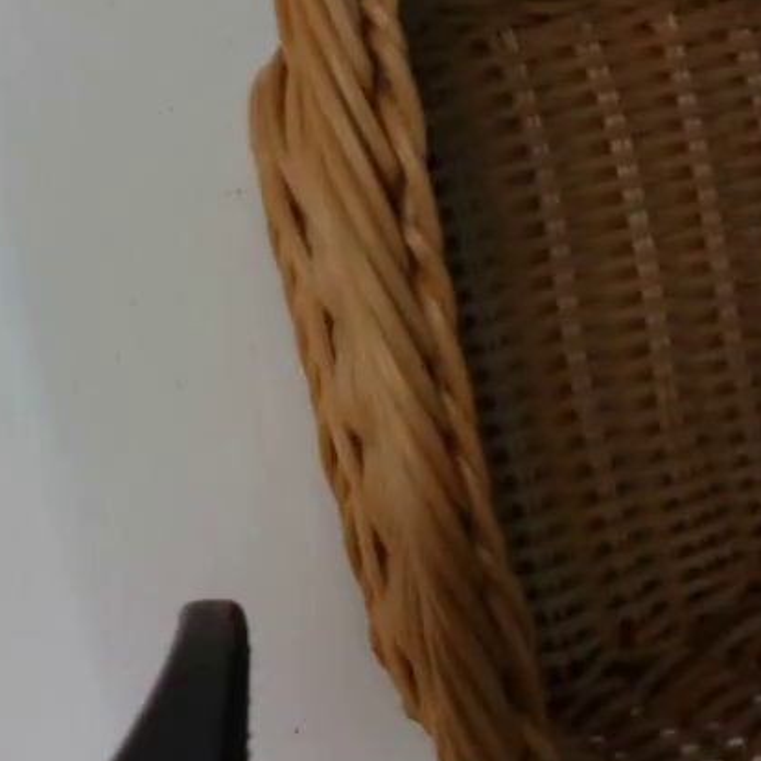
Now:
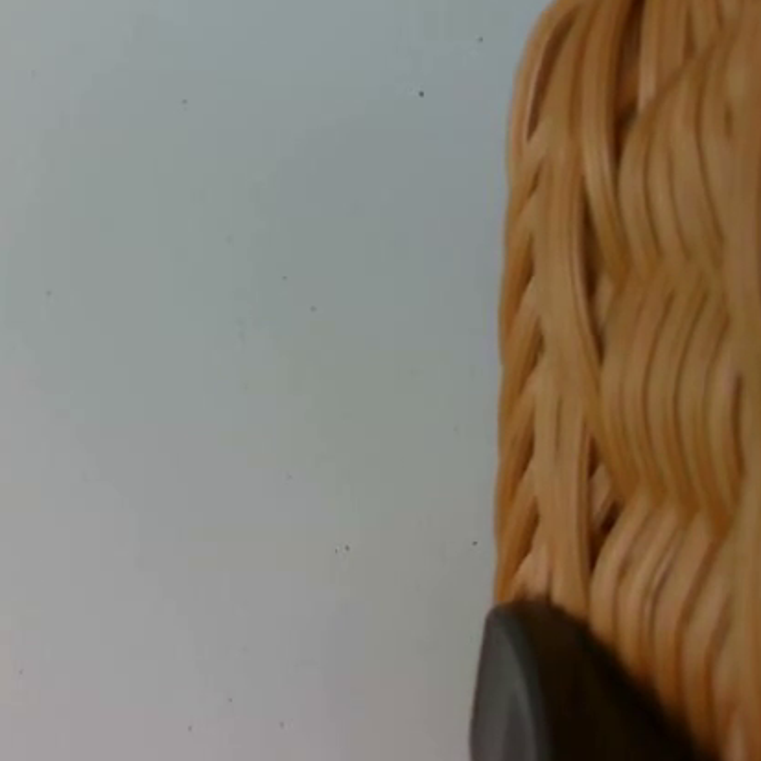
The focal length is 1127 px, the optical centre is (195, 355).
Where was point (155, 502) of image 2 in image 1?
[23, 134]
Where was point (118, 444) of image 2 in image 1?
out of view
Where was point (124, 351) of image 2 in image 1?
out of view
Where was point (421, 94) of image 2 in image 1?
out of view
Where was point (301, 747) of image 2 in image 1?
[203, 397]
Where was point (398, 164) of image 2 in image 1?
out of view
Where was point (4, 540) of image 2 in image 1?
out of view
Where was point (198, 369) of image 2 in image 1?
out of view
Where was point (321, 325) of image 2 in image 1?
out of view
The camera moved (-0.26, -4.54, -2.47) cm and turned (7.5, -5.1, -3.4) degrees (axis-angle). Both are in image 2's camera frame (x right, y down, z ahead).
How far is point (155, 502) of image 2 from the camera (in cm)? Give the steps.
Same point in image 1: (23, 134)
Lens distortion: small
Corrected for the turn = (23, 134) rotated by (-7.5, 5.1, 3.4) degrees = (135, 279)
Shift in y = 279 - 502 = -223 px
Pixels from centre = 279 - 355 = -76 px
Depth = (focal length × move down - pixels from centre × move ahead) / shift = (1127 × (-4.54) - (-76) × (-2.47)) / (-223) = (-5116.58 - 187.72) / (-223) = -5304.3 / (-223) = 23.8 cm
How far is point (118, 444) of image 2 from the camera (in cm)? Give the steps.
Same point in image 1: out of view, so can't triangulate
Depth by eye ≈ 23.9 cm
